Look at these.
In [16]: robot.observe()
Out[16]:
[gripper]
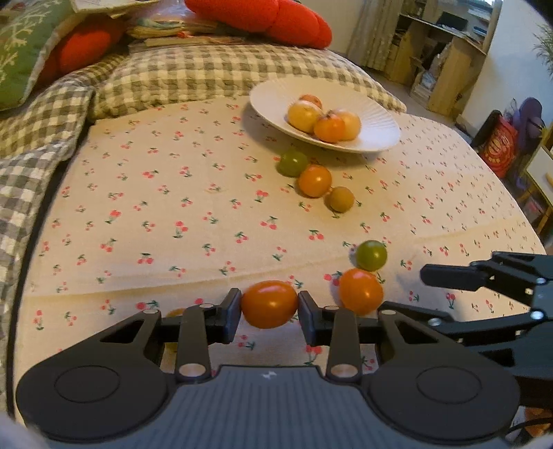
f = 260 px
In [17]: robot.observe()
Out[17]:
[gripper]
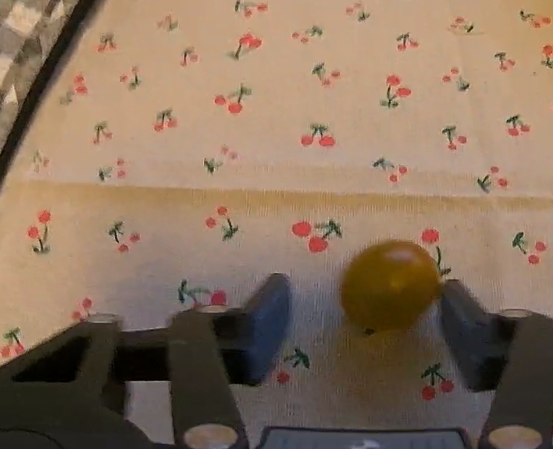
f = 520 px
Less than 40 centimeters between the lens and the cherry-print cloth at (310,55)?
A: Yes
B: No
A

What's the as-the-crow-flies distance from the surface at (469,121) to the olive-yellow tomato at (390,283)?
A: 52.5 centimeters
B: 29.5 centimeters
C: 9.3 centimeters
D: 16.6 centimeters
C

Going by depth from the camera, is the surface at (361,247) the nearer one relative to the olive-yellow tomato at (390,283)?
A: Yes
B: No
B

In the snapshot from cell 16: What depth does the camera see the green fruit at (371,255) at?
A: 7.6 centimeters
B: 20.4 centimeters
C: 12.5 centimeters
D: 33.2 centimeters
B

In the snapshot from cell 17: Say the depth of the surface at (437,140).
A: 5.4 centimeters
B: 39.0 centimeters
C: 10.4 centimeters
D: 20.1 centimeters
D

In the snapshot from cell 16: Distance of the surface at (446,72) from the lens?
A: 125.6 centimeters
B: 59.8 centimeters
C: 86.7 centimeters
A

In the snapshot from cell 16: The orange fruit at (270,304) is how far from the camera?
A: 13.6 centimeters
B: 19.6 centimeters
A

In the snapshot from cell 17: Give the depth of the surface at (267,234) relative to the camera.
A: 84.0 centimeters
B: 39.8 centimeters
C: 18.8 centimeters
C

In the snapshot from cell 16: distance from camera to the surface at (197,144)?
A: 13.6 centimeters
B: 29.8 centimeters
B

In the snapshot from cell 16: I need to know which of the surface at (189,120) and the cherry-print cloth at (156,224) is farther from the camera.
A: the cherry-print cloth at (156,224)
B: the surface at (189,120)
B

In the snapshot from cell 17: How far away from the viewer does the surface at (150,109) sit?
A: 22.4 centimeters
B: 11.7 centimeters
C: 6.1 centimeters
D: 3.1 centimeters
A

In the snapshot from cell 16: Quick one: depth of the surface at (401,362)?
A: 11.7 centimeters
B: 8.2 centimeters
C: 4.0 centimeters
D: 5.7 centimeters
D

